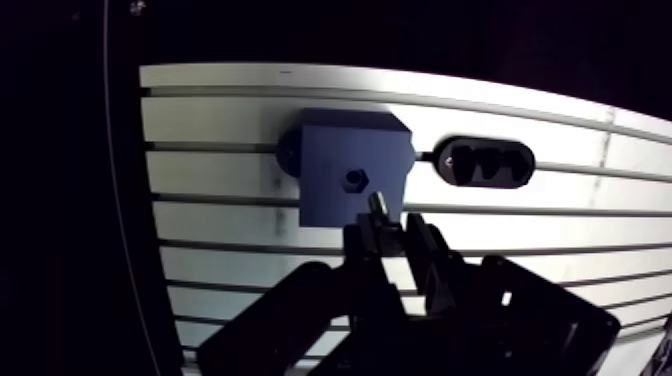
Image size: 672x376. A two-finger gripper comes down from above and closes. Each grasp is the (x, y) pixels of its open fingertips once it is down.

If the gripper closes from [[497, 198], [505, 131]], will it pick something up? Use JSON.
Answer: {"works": true}

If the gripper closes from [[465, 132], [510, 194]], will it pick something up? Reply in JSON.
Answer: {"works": true}

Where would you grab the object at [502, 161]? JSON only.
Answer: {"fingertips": [[484, 194], [490, 135]]}

